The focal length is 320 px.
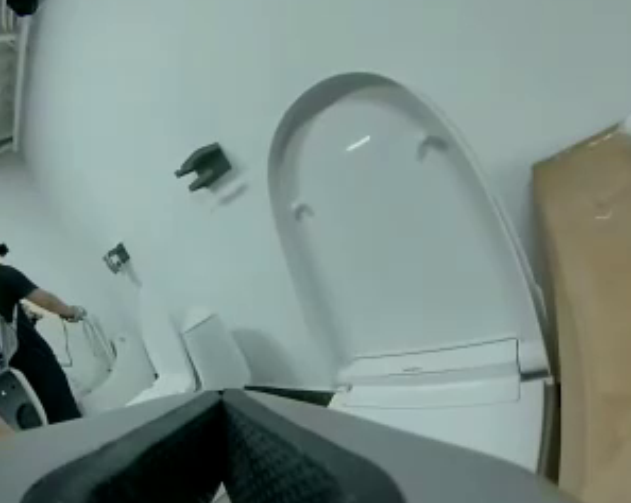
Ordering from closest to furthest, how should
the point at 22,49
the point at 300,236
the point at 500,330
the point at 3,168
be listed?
1. the point at 500,330
2. the point at 300,236
3. the point at 22,49
4. the point at 3,168

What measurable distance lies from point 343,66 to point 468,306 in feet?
1.845

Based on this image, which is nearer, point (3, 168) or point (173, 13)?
point (173, 13)

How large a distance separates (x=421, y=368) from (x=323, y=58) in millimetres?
682

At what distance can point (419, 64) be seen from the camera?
0.624m

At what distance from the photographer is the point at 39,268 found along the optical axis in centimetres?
198.5

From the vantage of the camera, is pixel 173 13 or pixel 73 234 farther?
pixel 73 234

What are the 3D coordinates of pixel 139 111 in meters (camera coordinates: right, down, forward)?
(-0.677, -0.568, 1.076)

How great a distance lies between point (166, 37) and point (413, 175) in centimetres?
92.5

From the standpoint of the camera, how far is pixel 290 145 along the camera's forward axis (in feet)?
1.937

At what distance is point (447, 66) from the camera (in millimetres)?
603

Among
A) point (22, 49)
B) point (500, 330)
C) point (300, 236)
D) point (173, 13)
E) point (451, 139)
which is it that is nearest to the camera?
point (451, 139)

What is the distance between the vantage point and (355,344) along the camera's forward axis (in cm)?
64.6

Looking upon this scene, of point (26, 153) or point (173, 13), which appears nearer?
point (173, 13)

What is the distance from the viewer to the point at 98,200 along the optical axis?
1573 millimetres

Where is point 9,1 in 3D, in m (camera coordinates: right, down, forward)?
(-1.545, -1.395, 0.924)

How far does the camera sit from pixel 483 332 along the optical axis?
1.664 feet

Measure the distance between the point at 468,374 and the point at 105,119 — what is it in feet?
5.289

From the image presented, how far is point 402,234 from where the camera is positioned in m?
0.539

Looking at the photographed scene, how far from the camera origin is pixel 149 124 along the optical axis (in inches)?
42.53

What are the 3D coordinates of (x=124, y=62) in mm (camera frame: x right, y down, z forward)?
(-713, -759, 990)

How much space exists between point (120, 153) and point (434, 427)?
152.9 cm

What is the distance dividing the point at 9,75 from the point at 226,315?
2353mm
